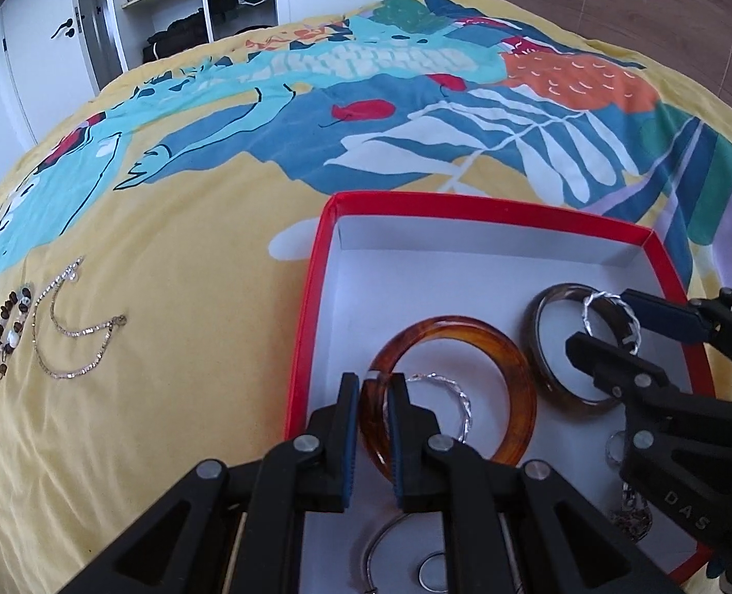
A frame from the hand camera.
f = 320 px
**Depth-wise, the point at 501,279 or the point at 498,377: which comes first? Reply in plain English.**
The point at 498,377 is the nearer one.

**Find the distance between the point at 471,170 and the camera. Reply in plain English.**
It's about 20.4 cm away.

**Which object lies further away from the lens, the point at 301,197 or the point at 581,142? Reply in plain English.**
The point at 581,142 is further away.

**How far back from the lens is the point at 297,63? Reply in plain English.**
I'd estimate 38.2 cm.

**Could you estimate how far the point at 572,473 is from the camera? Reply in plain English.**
I'd estimate 10.4 cm.

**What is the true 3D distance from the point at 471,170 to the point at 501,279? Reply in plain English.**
Approximately 9.4 cm.

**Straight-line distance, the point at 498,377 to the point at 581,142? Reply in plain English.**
Estimated: 27.5 cm.

